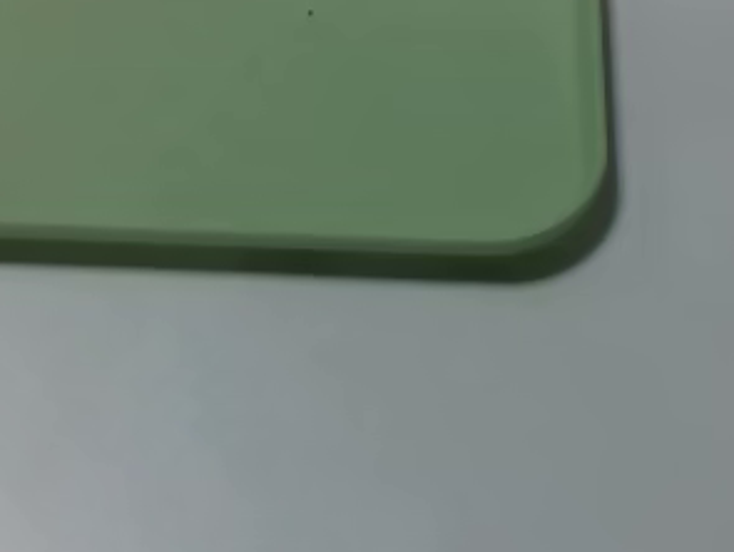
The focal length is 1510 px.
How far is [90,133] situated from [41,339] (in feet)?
0.22

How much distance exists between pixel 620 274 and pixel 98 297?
142 mm

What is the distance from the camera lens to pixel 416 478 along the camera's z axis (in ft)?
1.25

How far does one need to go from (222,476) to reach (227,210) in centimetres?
7.9

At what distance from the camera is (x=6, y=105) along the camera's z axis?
43.8 centimetres

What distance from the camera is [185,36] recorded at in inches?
17.78

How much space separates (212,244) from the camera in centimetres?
41.2

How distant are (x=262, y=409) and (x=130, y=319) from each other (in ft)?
0.15

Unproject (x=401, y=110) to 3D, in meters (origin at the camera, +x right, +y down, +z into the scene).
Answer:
(0.010, -0.048, 0.438)

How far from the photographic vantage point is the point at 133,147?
16.97 inches

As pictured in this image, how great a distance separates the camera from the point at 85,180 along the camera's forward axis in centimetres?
42.5

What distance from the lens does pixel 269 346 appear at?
401 mm

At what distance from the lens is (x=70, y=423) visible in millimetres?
389

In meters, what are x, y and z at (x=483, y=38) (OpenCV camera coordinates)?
(0.035, -0.071, 0.453)

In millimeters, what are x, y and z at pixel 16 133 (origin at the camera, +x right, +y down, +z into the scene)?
(-100, -41, 433)

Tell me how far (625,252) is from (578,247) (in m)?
0.01

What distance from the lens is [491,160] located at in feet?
1.41

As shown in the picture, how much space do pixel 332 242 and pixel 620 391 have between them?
0.09m
